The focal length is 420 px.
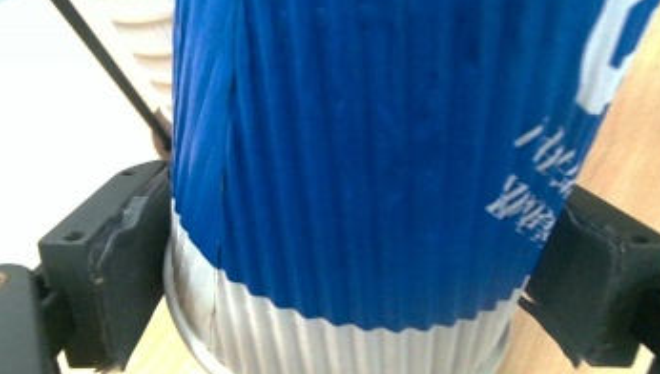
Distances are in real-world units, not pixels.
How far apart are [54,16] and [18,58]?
0.206 ft

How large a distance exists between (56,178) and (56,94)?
0.304ft

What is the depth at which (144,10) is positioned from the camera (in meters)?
0.146

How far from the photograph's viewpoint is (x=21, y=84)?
1.019ft

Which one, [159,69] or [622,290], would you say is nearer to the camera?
[622,290]

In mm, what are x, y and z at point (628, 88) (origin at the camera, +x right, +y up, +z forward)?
(140, 46, 201)

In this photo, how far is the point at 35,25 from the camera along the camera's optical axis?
14.64 inches

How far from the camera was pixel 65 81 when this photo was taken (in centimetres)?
30.2

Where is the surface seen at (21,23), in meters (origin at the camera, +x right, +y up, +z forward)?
(-0.294, 0.156, 0.379)

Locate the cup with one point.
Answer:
(363,153)

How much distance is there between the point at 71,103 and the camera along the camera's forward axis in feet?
0.924

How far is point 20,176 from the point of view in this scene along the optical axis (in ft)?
0.805

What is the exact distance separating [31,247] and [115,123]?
0.297 feet

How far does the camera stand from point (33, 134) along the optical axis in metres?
0.269

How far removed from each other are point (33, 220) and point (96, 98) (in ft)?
0.330

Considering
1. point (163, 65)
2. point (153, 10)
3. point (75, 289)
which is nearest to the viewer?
point (75, 289)

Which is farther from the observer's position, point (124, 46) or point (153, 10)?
point (124, 46)

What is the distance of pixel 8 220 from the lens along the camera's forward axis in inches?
8.81
